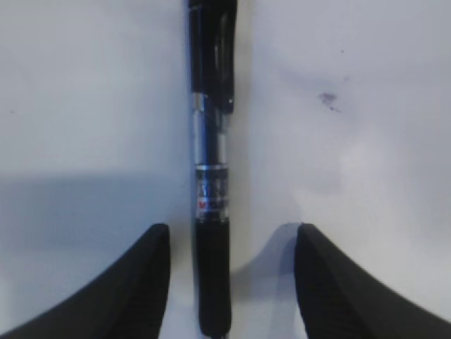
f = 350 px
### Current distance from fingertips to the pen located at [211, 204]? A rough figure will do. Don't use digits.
Two centimetres

